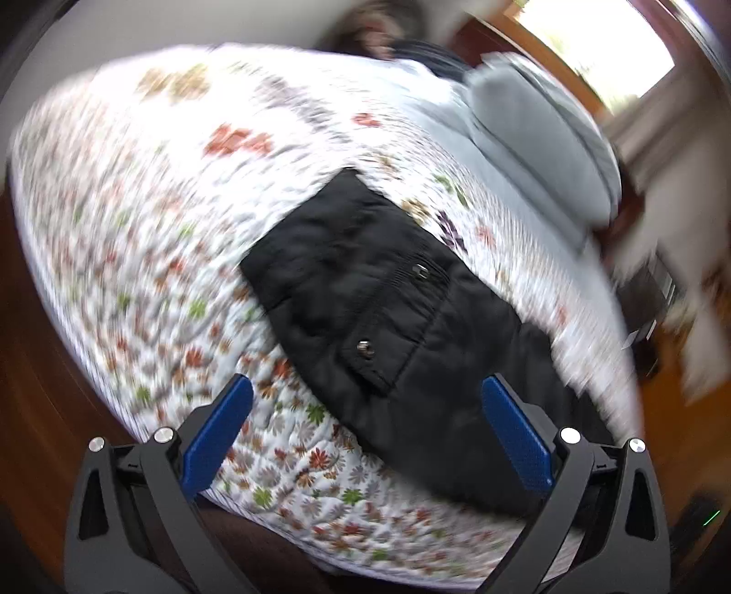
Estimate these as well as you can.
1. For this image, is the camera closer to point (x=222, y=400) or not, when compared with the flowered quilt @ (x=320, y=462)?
yes
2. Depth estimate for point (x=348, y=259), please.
~183 millimetres
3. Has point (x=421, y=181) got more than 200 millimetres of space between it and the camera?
yes
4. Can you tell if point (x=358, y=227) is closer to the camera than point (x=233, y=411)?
no
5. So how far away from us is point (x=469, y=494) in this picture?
~164 millimetres
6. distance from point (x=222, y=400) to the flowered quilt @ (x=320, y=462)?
~91 millimetres
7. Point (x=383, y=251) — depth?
~201 millimetres
